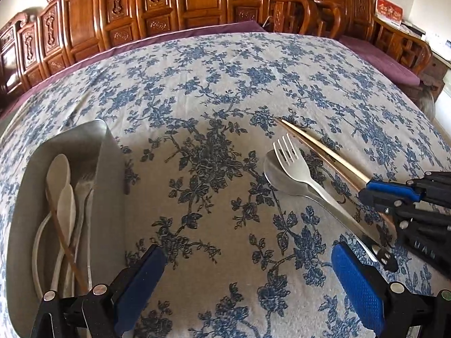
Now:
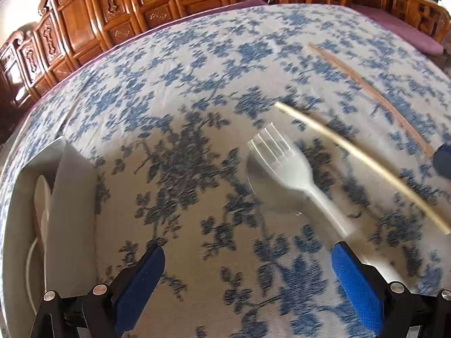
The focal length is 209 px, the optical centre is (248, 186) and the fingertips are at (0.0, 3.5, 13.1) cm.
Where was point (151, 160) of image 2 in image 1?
[181, 153]
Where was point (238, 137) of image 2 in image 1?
[255, 143]
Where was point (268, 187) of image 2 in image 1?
[280, 180]
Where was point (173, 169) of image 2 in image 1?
[203, 161]
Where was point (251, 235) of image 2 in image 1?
[270, 211]
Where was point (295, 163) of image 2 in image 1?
[299, 165]
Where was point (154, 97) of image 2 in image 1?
[176, 102]
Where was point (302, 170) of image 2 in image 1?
[304, 169]
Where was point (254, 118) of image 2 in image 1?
[266, 129]
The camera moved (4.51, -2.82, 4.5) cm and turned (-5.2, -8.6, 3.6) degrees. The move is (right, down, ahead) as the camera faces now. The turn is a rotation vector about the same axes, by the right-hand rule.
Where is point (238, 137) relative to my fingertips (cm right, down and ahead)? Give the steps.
In image 1: (255, 143)
Lens distortion: small
Without the rotation = (255, 143) rotated by (5.2, 8.6, -3.6) degrees = (284, 121)
Parallax in x = 284 - 238 = 46 px
Pixels from centre = 284 - 248 = 36 px
Depth = (focal length · move right - pixels from centre · move ahead) / parallax = (209 · 4.51 - 36 · 4.5) / 46 = (942.59 - 162) / 46 = 780.59 / 46 = 17.0 cm
Right of the camera = (x - centre x) · depth / focal length = (238 - 248) · 17.0 / 209 = -0.8 cm
Down from the camera = (y - centre y) · depth / focal length = (137 - 186) · 17.0 / 209 = -4.0 cm
Offset = (right, down, depth) - fingertips = (-0.8, -4.0, 17.0) - (0.0, 3.5, 13.1) = (-0.8, -7.5, 3.9) cm
Between the fingers? no
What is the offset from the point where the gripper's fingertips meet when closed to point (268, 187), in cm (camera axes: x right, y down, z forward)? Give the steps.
In image 1: (280, 180)
Lens distortion: small
Without the rotation = (280, 180) rotated by (5.2, 8.6, -3.6) degrees = (312, 157)
Parallax in x = 312 - 268 = 44 px
Pixels from centre = 312 - 248 = 64 px
Depth = (focal length · move right - pixels from centre · move ahead) / parallax = (209 · 4.51 - 64 · 4.5) / 44 = (942.59 - 288) / 44 = 654.59 / 44 = 14.9 cm
Right of the camera = (x - centre x) · depth / focal length = (268 - 248) · 14.9 / 209 = 1.4 cm
Down from the camera = (y - centre y) · depth / focal length = (187 - 186) · 14.9 / 209 = 0.1 cm
Offset = (right, down, depth) - fingertips = (1.4, 0.1, 14.9) - (0.0, 3.5, 13.1) = (1.4, -3.4, 1.8) cm
Between the fingers? no
